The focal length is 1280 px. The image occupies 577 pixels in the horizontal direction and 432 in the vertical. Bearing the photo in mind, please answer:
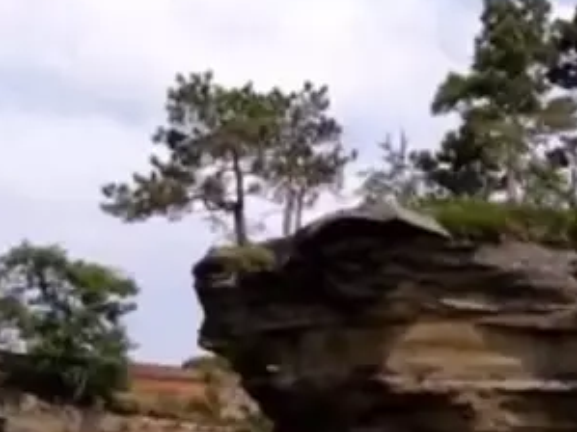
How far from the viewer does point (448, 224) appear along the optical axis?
101ft

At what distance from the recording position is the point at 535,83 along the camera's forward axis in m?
42.6

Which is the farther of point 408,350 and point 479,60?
point 479,60

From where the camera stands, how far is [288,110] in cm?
5091

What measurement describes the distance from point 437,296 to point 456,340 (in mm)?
1179

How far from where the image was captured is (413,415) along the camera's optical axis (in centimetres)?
3167

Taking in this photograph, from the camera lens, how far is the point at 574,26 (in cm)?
4085

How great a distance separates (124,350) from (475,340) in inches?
1274

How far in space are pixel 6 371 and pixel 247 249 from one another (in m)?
25.2

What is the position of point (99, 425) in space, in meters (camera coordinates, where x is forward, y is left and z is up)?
(59.40, 8.35, -9.46)

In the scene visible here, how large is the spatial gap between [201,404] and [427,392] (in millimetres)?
36354

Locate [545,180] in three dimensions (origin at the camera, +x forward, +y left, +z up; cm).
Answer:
(4074, -824, 118)

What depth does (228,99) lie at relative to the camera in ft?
163

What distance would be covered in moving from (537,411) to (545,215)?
4849 mm

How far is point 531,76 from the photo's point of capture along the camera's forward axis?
4256cm

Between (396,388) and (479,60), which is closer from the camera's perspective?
(396,388)

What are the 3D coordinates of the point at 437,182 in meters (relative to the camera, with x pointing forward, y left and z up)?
(47.18, -5.48, 1.26)

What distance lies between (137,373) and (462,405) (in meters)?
49.0

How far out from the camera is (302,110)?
51496 mm

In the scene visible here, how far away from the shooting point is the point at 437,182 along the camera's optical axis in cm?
4718
